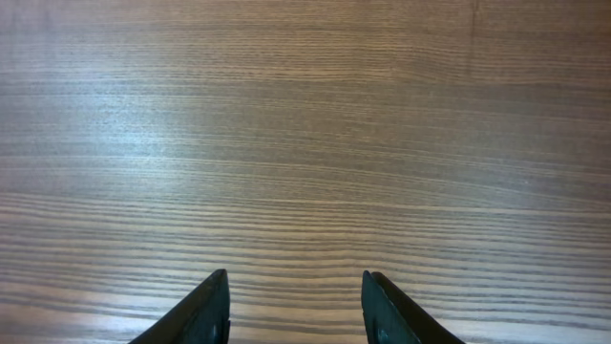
Q1. depth from camera for the spot at pixel (579, 112)
A1. 11.4 in

Q2. depth of the spot at pixel (149, 167)
A2. 12.5 in

Q3. distance the spot at pixel (298, 192) and the spot at pixel (39, 20)
A3. 13.2 in

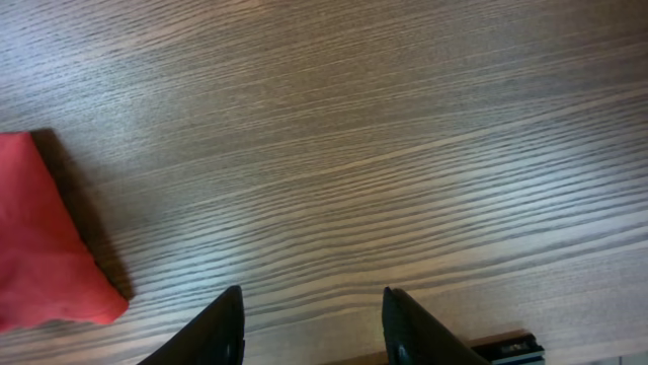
Q4. depth from camera for the spot at pixel (463, 54)
A4. 9.1 in

Q5. depth of the spot at pixel (638, 256)
A5. 11.6 in

Q6. distance the spot at pixel (337, 43) and the spot at pixel (68, 107)
A6. 8.1 in

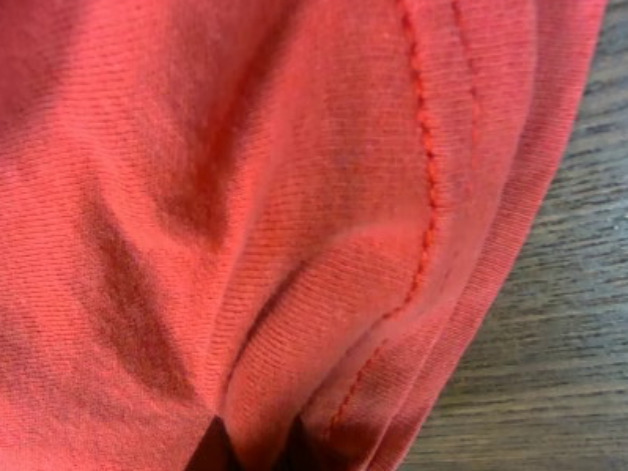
Q7. depth from camera for the spot at pixel (137, 421)
A7. 3.7 in

Q8. depth of the spot at pixel (18, 426)
A8. 3.8 in

Q9. distance the spot at pixel (71, 8) and the spot at pixel (403, 375)
A9. 2.8 in

